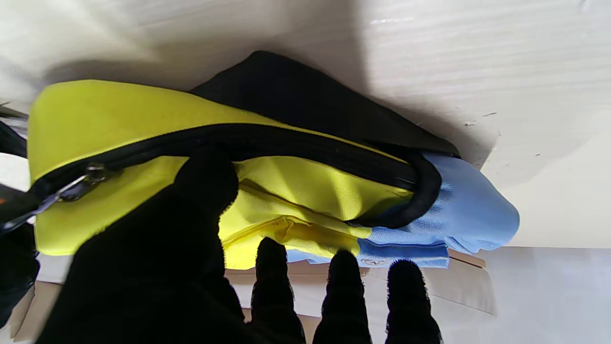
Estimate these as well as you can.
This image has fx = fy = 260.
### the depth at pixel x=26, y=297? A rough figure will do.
0.89 meters

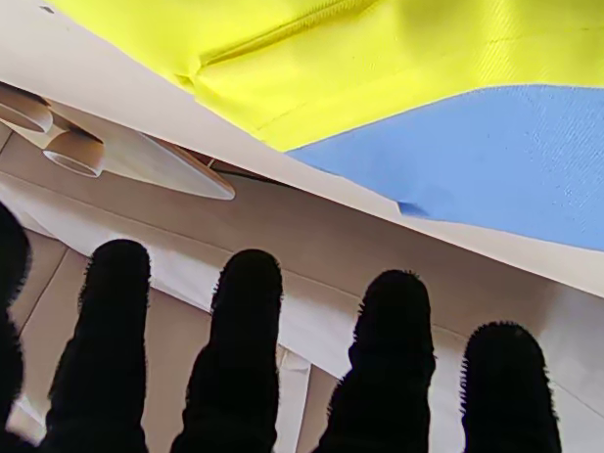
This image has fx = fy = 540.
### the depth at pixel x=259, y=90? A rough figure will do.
0.23 meters

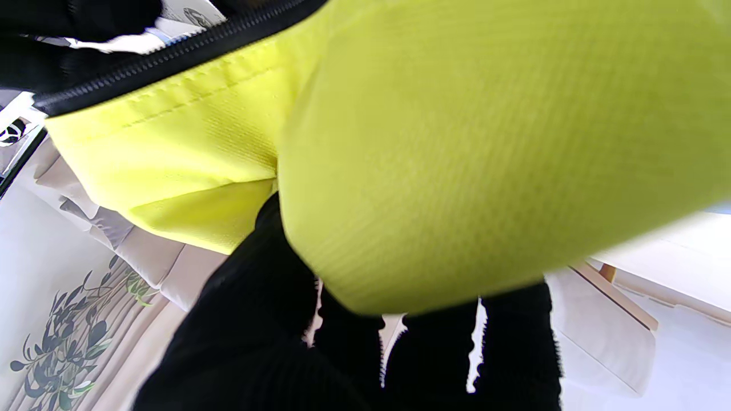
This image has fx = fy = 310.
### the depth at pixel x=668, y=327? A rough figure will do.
0.45 meters

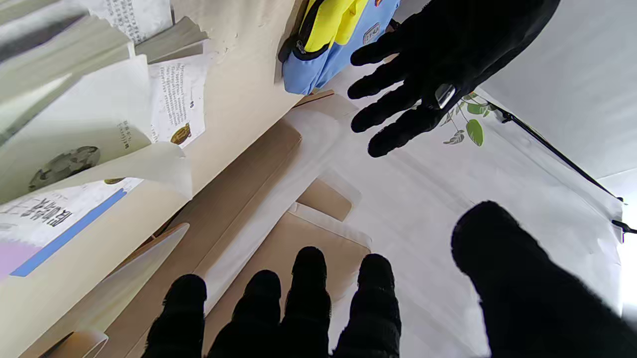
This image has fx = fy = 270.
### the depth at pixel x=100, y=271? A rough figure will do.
0.36 meters

